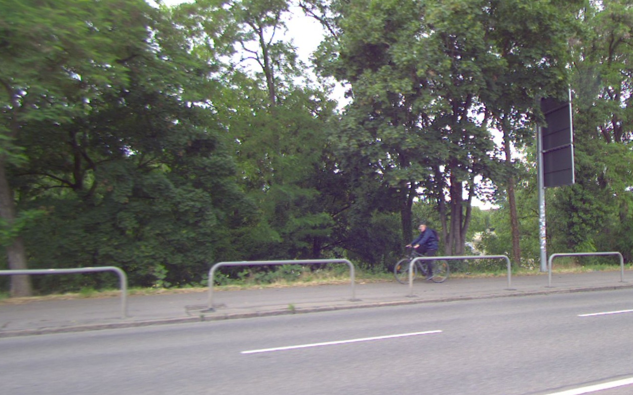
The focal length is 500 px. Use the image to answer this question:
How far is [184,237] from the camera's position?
15.7 meters

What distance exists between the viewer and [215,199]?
1759 cm

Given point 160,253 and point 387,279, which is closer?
point 387,279

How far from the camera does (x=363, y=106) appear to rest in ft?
48.2

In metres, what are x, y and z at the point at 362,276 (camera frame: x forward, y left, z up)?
(14.28, -1.34, -2.21)

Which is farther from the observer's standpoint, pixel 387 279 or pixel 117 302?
pixel 387 279

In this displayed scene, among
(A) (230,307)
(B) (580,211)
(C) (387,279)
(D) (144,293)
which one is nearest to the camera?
(A) (230,307)

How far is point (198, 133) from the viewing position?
16.8m

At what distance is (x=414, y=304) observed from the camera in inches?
392

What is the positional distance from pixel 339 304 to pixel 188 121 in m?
11.9

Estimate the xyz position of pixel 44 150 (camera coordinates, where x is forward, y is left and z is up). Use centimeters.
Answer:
(1821, 894, 147)

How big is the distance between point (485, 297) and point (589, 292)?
8.71 feet

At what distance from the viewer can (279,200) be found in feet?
69.8

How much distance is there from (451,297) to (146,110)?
12728 mm

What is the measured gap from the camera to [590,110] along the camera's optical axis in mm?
23233

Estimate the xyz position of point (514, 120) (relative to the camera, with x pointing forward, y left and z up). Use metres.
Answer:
(15.28, -6.30, 2.36)

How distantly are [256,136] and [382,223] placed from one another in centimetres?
1676

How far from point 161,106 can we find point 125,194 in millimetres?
2997

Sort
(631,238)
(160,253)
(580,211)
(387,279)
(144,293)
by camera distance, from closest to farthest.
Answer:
(144,293) → (387,279) → (160,253) → (580,211) → (631,238)

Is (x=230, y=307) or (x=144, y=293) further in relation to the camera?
(x=144, y=293)

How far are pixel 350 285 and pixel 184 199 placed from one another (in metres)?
6.07

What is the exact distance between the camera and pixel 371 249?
115ft

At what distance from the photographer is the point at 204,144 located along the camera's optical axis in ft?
62.9
